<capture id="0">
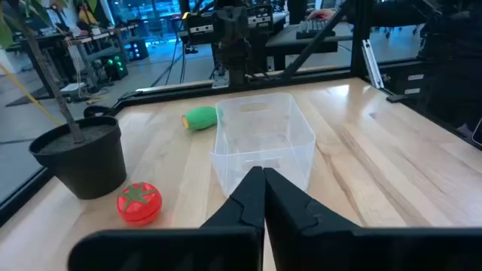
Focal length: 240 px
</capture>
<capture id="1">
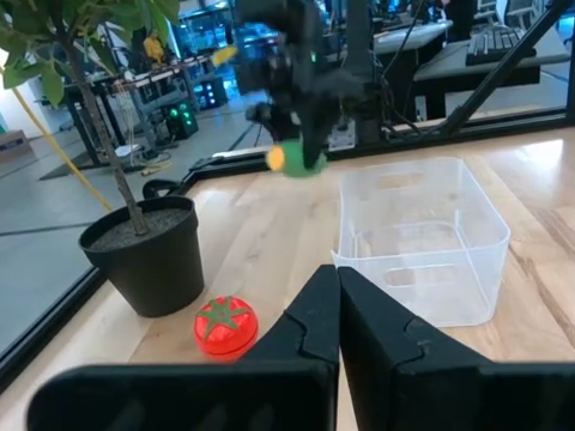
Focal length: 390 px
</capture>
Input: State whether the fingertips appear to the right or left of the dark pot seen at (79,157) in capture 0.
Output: right
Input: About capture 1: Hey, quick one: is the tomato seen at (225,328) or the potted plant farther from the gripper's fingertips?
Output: potted plant
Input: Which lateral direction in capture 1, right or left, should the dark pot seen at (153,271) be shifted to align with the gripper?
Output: right
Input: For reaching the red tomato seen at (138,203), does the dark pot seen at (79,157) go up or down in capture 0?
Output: down
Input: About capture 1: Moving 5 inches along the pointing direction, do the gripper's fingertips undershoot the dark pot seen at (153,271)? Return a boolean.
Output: True
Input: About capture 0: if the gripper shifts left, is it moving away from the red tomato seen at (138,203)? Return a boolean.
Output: False
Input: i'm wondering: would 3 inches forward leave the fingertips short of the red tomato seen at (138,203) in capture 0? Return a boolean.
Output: True
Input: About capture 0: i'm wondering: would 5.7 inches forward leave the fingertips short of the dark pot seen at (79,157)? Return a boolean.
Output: True
